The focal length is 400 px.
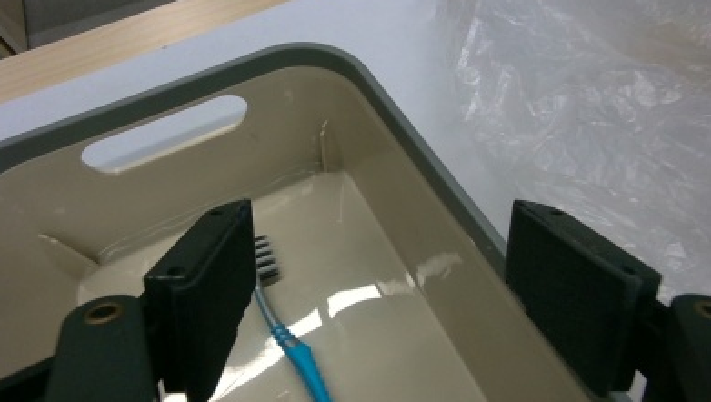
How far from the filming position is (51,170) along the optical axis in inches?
7.08

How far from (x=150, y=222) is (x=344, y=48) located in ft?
0.664

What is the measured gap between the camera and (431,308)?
0.683 feet

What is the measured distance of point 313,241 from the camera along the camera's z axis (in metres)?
0.231

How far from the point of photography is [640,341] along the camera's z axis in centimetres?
6.9

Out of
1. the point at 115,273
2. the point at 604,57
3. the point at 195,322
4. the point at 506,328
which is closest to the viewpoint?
the point at 195,322

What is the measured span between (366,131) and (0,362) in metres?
0.188

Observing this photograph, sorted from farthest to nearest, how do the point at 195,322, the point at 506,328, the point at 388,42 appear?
1. the point at 388,42
2. the point at 506,328
3. the point at 195,322

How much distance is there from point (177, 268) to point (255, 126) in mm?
159

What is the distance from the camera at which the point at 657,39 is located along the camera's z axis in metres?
0.184

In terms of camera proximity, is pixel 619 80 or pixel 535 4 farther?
pixel 535 4

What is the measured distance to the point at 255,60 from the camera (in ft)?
0.621

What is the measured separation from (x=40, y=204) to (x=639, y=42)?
0.975 feet

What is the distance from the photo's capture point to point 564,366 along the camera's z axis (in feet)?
0.377

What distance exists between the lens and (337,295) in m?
0.214

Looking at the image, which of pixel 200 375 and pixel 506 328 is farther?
pixel 506 328

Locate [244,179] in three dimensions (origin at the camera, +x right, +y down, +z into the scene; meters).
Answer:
(-0.068, -0.013, 0.241)

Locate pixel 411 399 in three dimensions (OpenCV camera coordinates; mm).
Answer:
(27, 94, 187)

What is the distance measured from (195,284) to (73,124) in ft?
0.488

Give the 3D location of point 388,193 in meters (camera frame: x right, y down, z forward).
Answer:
(0.017, -0.004, 0.202)

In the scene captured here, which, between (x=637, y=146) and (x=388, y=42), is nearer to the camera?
(x=637, y=146)

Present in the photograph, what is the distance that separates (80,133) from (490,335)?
0.197 meters

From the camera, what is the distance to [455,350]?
0.648ft
